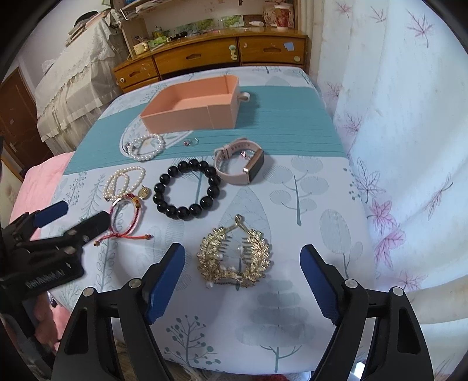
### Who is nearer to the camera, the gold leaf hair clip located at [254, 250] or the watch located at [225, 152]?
The gold leaf hair clip.

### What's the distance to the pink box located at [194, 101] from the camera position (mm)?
343 millimetres.

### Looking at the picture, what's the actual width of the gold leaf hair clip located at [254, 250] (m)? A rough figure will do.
0.08 metres.

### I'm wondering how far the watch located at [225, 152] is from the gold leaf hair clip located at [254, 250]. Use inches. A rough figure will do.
5 inches.

